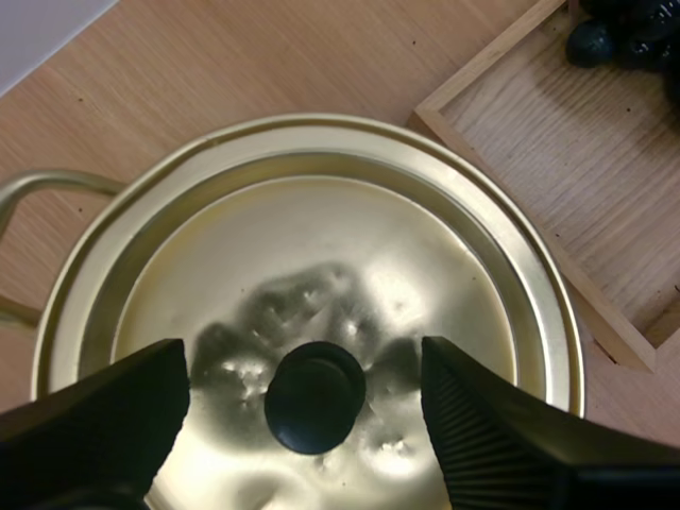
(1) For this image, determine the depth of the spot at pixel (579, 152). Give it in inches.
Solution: About 8.0 in.
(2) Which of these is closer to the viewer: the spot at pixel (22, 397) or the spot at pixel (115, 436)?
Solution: The spot at pixel (115, 436).
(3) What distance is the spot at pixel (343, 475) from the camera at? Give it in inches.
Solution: About 5.0 in.
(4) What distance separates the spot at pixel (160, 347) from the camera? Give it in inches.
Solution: About 4.1 in.
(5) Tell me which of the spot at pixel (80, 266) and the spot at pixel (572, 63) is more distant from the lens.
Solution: The spot at pixel (572, 63).
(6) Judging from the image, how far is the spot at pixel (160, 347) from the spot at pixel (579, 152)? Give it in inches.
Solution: About 8.0 in.
